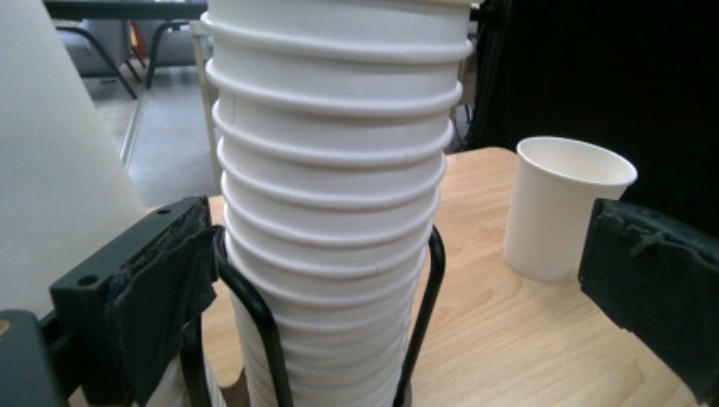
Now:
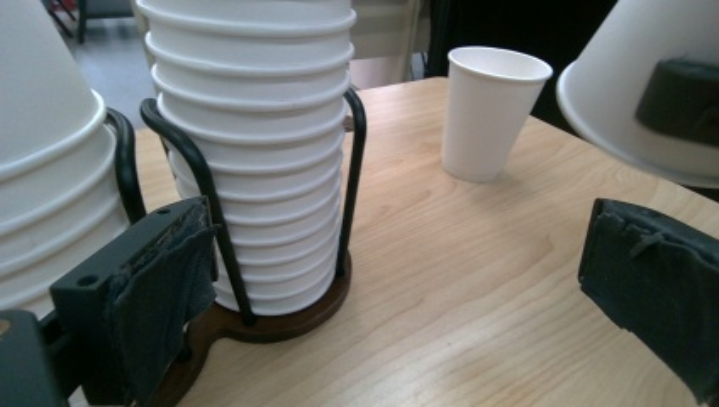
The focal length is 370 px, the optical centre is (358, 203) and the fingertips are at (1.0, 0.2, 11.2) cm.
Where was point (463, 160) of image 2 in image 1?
[529, 258]
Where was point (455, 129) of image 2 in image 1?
[520, 227]
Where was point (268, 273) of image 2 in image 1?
out of view
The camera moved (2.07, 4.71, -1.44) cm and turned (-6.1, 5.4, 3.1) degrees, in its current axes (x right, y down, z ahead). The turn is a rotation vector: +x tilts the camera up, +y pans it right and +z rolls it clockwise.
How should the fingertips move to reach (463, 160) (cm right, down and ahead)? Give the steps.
In image 1: (529, 258)
Lens distortion: small
With the camera's turn undone = (529, 258) rotated by (6.1, -5.4, -3.1) degrees = (489, 209)
Disparity in y = 209 − 160 = 49 px
Pixels from centre = 209 − 203 = 6 px
Depth = (focal length × move down − pixels from centre × move ahead) ÷ disparity = (370 × 4.71 − 6 × (-1.44)) ÷ 49 = (1742.7 − (-8.64)) ÷ 49 = 1751.34 ÷ 49 = 35.7 cm
Right of the camera = (x − centre x) × depth ÷ focal length = (463 − 358) × 35.7 ÷ 370 = 10.1 cm
Down from the camera = (y − centre y) × depth ÷ focal length = (160 − 203) × 35.7 ÷ 370 = -4.1 cm
Offset = (right, down, depth) − fingertips = (10.1, -4.1, 35.7) − (1.0, 0.2, 11.2) = (9.1, -4.3, 24.5) cm
Between the fingers? no
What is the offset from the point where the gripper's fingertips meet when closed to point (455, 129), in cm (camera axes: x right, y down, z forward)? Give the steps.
In image 1: (520, 227)
Lens distortion: small
With the camera's turn undone = (520, 227) rotated by (6.1, -5.4, -3.1) degrees = (480, 180)
Disparity in y = 180 − 129 = 51 px
Pixels from centre = 180 − 203 = -23 px
Depth = (focal length × move down − pixels from centre × move ahead) ÷ disparity = (370 × 4.71 − (-23) × (-1.44)) ÷ 51 = (1742.7 − 33.12) ÷ 51 = 1709.58 ÷ 51 = 33.5 cm
Right of the camera = (x − centre x) × depth ÷ focal length = (455 − 358) × 33.5 ÷ 370 = 8.8 cm
Down from the camera = (y − centre y) × depth ÷ focal length = (129 − 203) × 33.5 ÷ 370 = -6.7 cm
Offset = (right, down, depth) − fingertips = (8.8, -6.7, 33.5) − (1.0, 0.2, 11.2) = (7.8, -6.9, 22.3) cm
Between the fingers? no
